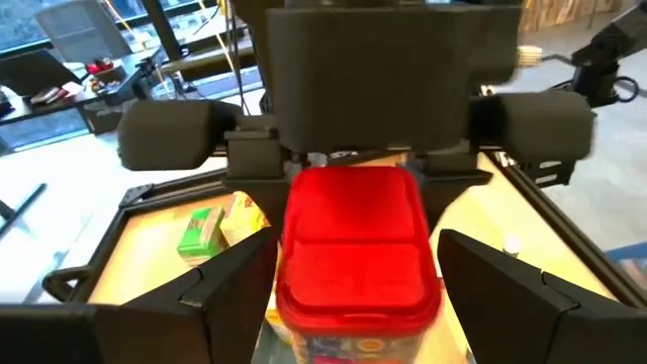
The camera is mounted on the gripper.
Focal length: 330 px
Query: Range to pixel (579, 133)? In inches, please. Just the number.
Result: 4.8
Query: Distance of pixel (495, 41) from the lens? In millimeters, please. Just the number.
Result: 75
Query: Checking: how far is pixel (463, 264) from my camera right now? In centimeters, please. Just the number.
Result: 8.9
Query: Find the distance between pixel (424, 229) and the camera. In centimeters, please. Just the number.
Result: 10.0
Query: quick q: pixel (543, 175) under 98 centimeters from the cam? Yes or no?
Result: Yes.
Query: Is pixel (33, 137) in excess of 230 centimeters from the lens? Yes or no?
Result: Yes.
